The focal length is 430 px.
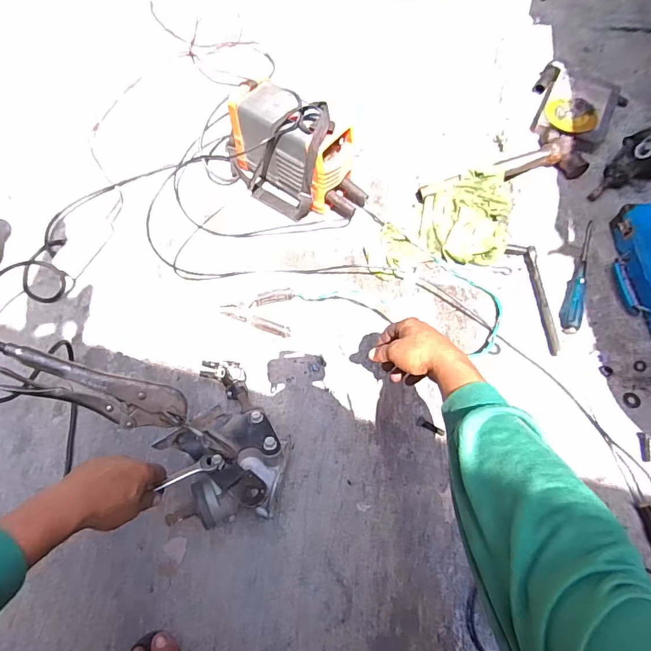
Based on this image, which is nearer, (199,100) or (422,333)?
(422,333)

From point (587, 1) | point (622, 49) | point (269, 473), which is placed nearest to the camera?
point (269, 473)

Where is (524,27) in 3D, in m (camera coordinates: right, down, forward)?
(0.559, -0.839, 1.310)

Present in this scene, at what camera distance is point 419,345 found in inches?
20.27

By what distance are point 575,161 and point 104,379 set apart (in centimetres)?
99.3

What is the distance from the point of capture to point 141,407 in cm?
48.7

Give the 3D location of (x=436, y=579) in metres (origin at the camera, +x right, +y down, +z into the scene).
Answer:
(0.158, 0.369, 0.602)

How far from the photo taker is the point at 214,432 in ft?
1.972

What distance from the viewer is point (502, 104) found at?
1.122 meters

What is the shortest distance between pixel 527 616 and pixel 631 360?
0.656 meters

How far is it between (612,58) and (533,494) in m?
1.380

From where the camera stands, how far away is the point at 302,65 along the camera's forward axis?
1224 mm

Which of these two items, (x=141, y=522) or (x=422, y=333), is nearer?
(x=422, y=333)

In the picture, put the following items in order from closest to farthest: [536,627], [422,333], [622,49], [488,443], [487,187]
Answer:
[536,627]
[488,443]
[422,333]
[487,187]
[622,49]

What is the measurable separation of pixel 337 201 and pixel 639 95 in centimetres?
85.1

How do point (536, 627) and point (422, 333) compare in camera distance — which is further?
point (422, 333)

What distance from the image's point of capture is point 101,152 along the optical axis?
104.9 cm

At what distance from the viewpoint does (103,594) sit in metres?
0.576

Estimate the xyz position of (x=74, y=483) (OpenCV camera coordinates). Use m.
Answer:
(-0.258, 0.162, 0.409)

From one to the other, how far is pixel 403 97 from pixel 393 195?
1.228 feet

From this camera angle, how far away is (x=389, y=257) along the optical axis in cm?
86.8

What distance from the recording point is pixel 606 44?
1.266 m

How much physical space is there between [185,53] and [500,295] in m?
1.113
